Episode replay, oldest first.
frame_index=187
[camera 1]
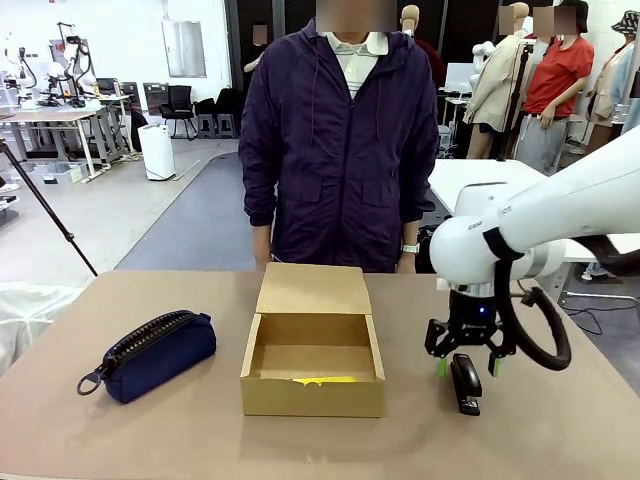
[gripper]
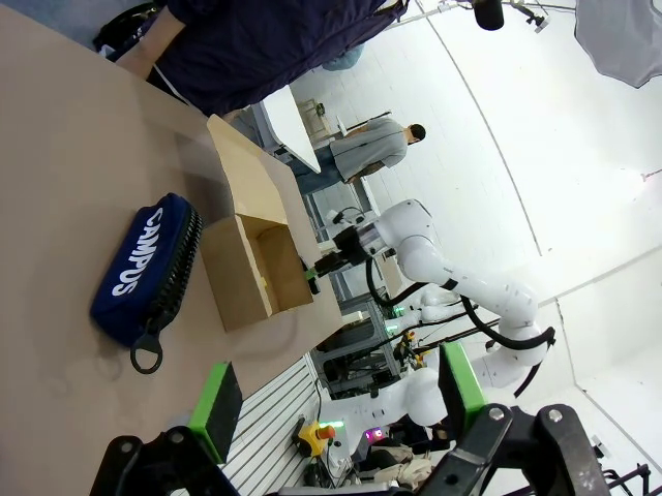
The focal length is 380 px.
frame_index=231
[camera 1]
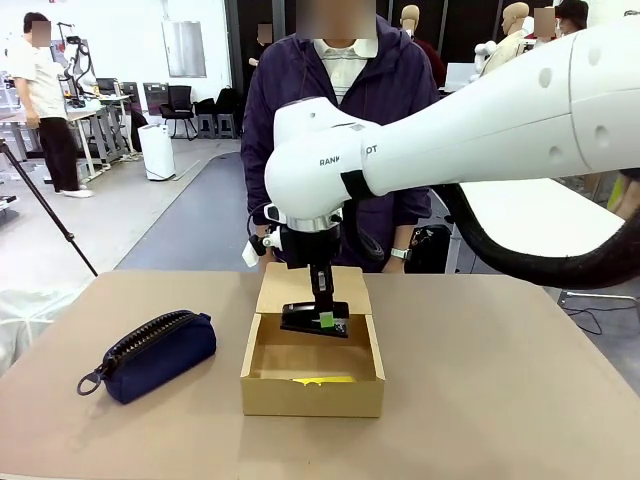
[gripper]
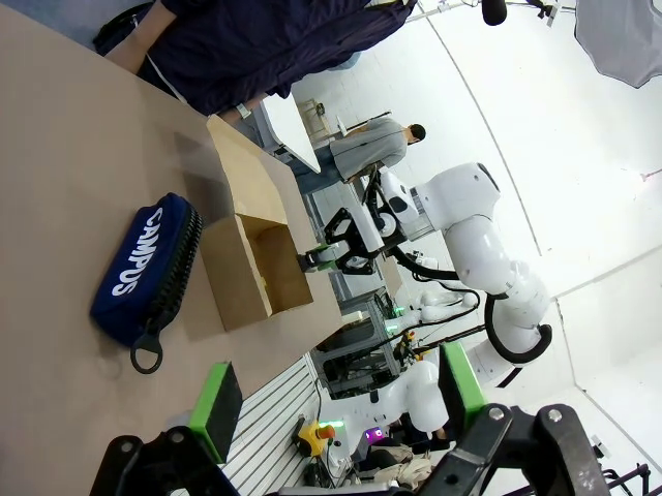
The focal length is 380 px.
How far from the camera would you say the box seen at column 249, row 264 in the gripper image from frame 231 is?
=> 592mm
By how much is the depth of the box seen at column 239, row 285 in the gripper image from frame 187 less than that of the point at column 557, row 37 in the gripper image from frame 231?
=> 2864mm
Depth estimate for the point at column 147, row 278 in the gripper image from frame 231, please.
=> 366mm
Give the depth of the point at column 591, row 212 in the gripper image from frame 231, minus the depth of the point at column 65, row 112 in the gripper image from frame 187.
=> 3113mm
